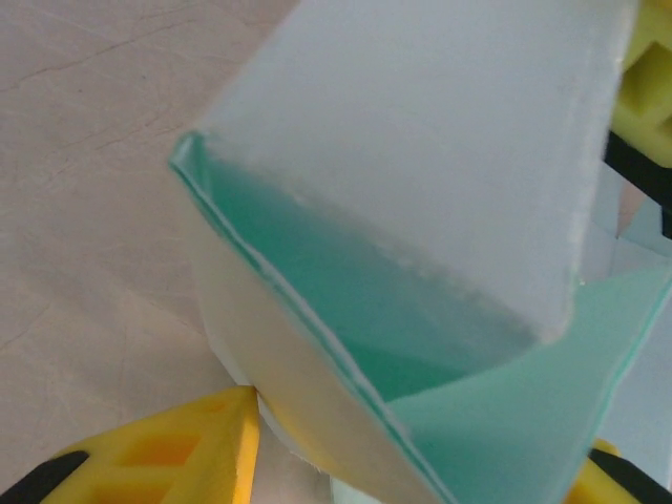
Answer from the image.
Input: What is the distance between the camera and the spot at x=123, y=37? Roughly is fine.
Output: Maybe 15 cm.
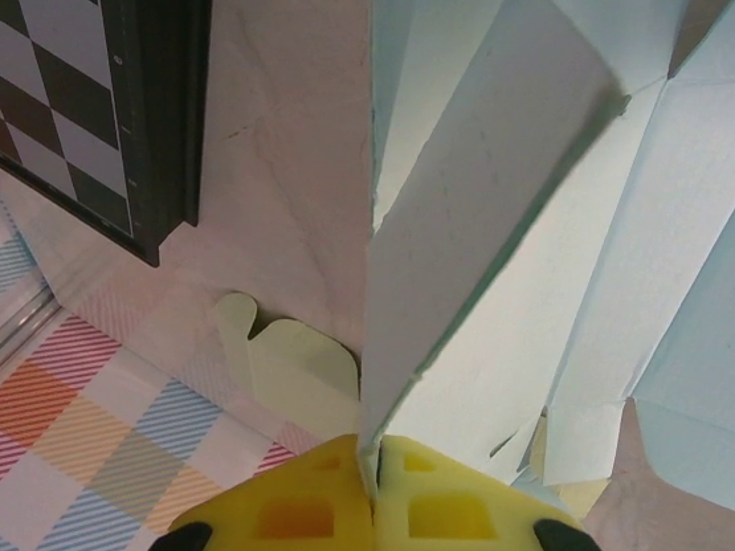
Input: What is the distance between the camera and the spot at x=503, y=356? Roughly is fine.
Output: Maybe 18 cm.
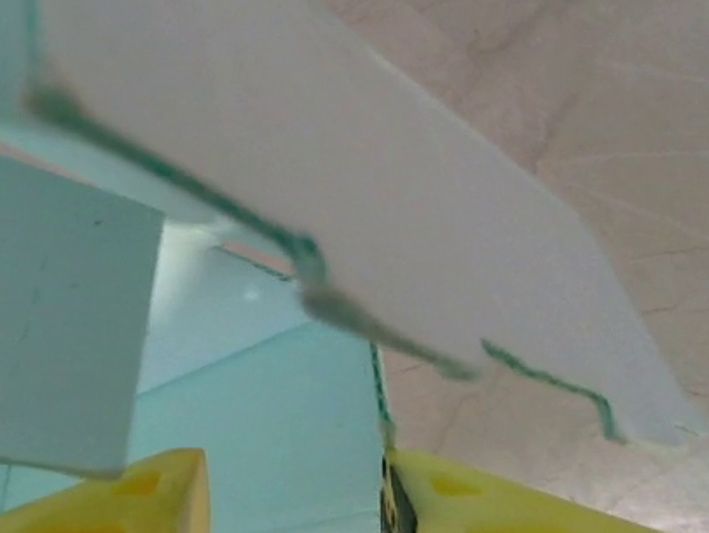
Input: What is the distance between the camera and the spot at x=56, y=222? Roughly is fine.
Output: Maybe 7 cm.
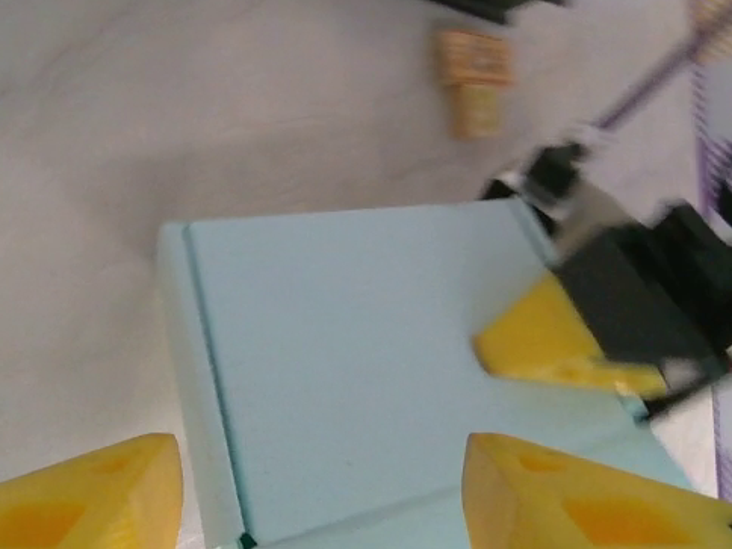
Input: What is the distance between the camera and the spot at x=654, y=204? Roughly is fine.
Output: Maybe 55 cm.
